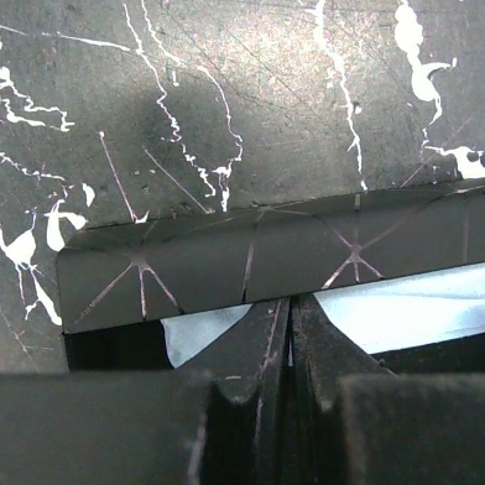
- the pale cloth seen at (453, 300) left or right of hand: right
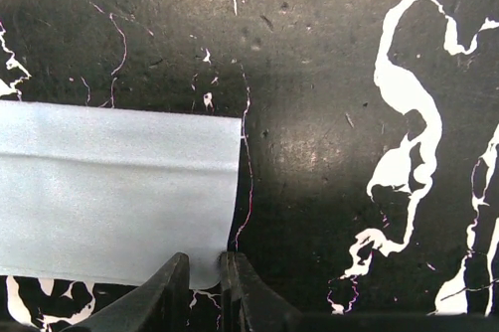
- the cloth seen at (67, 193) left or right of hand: left
